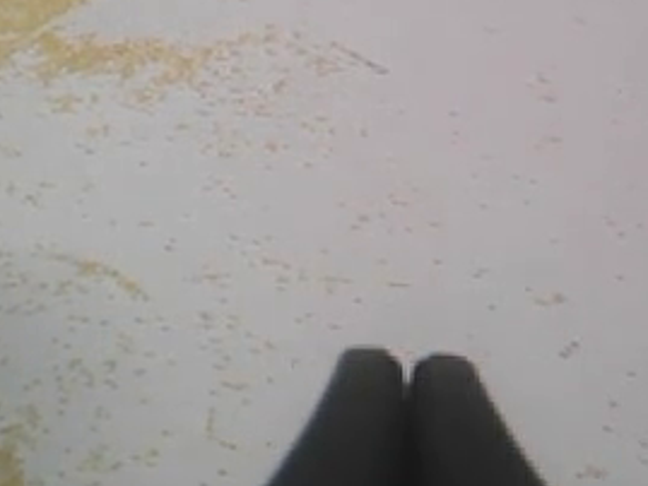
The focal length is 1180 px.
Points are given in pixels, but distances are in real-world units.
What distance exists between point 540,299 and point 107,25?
0.861 feet

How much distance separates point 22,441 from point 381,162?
165mm

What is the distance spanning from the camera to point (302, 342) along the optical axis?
15.19 inches

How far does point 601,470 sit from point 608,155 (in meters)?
0.146

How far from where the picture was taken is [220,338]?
1.281 ft

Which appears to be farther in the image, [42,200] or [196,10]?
[196,10]

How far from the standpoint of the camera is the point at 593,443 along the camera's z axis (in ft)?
1.126

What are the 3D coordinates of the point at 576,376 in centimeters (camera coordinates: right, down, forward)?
(7.7, 4.0, 36.2)

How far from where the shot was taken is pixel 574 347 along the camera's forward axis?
371 millimetres

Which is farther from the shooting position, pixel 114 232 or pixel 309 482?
pixel 114 232

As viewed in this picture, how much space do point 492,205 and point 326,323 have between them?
0.263 ft

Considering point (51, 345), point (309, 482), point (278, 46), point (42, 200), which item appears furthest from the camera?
point (278, 46)

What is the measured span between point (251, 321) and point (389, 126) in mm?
114

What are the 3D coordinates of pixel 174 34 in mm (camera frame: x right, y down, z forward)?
(-68, -94, 536)

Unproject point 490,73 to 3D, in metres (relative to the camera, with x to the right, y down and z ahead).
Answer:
(0.070, -0.071, 0.491)

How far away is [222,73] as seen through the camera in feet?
1.668

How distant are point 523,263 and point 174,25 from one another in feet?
0.732

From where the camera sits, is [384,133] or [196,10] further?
[196,10]

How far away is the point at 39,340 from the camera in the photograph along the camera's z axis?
0.398 metres

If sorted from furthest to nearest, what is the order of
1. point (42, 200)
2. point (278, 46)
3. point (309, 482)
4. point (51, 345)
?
1. point (278, 46)
2. point (42, 200)
3. point (51, 345)
4. point (309, 482)

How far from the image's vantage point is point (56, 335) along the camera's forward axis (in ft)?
1.310

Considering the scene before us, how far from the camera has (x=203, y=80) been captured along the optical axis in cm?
50.7

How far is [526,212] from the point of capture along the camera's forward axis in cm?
42.2
